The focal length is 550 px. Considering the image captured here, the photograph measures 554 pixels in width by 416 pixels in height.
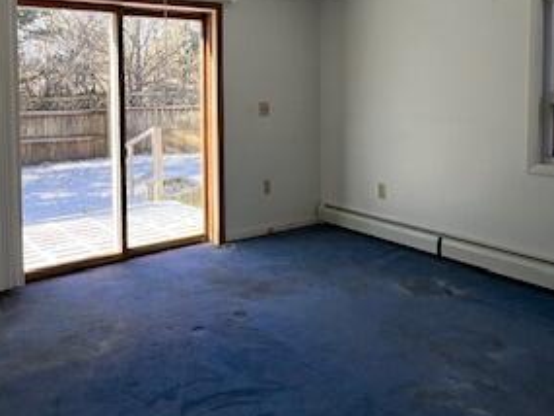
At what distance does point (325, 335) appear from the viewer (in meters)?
3.15

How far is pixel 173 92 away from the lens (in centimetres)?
419

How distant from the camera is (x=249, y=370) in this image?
2757 mm

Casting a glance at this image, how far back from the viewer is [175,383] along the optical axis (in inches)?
102

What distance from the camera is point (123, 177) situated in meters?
3.98

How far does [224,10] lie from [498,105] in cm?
208

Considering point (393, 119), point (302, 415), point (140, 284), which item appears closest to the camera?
point (302, 415)

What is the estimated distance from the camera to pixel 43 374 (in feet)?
8.47

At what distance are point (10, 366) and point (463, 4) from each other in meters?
3.64

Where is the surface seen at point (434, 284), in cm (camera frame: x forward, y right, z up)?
(395, 97, -45)

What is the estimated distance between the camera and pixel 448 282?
3.99m

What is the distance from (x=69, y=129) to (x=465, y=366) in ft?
8.93

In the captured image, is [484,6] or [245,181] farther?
[245,181]

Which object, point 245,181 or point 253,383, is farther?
point 245,181

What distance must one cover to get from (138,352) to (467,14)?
311cm

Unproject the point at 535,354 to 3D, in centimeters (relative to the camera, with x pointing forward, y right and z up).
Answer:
(310, 121, -67)

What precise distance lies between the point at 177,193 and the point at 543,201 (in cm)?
257

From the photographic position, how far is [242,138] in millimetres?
4583

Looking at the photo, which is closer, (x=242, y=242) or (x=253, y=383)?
(x=253, y=383)

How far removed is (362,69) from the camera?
4741mm

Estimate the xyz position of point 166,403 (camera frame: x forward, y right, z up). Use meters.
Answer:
(2.45, -0.49, -0.80)

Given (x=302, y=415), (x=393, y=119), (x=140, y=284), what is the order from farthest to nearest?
(x=393, y=119) > (x=140, y=284) > (x=302, y=415)

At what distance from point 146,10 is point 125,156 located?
1094mm
